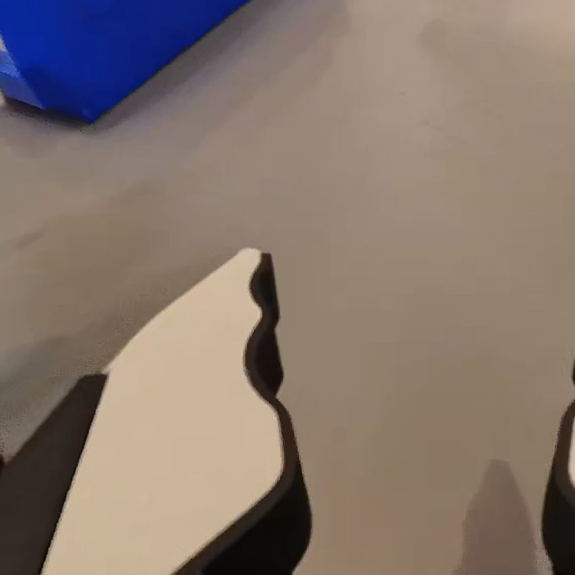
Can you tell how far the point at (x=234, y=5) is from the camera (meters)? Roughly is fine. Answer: 0.46 meters.
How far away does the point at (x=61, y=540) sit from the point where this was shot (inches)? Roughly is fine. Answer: 3 inches.
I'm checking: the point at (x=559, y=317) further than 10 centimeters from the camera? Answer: Yes.
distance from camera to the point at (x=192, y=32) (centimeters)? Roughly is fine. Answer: 45 centimeters.
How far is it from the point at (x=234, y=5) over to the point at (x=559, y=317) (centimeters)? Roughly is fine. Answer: 37 centimeters.
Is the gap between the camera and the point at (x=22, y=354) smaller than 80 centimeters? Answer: Yes.
